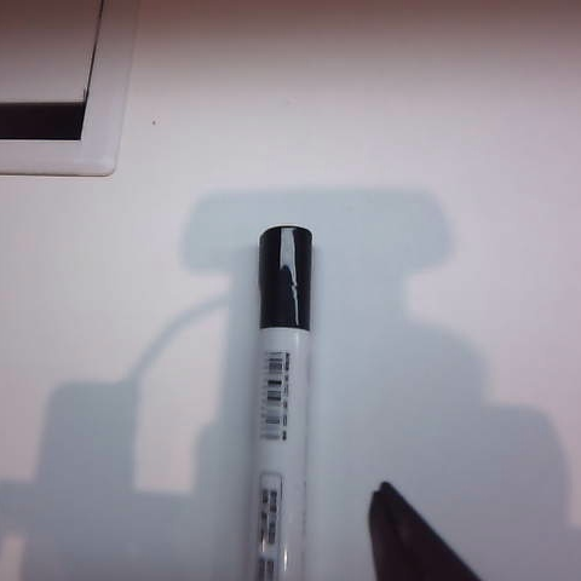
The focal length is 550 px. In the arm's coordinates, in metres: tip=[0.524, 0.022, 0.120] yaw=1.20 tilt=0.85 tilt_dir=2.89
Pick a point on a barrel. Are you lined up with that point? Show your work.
Barrel: pixel (277, 413)
Going straight down, the gripper lands at: (242, 484)
Gap right in the image ≈ 0.012 m
Gap up in the image ≈ 0.020 m
Image right, in the arm's axes = (cos(yaw), sin(yaw)) = (cos(1.20), sin(1.20)) = (0.362, 0.932)
Image up, in the arm's axes = (-sin(yaw), cos(yaw)) = (-0.932, 0.362)
Move = gap right × image right + gap up × image up = 0.012 × (0.362, 0.932) + 0.020 × (-0.932, 0.362) = (-0.014, 0.018) m
Target = tip + move = (0.524, 0.022) + (-0.014, 0.018) = (0.510, 0.040) m
Distance to move = √((-0.014)² + 0.018²) = 0.023 m
Lined up (within 0.02 m)? 0.023 ≥ 0.02, so no
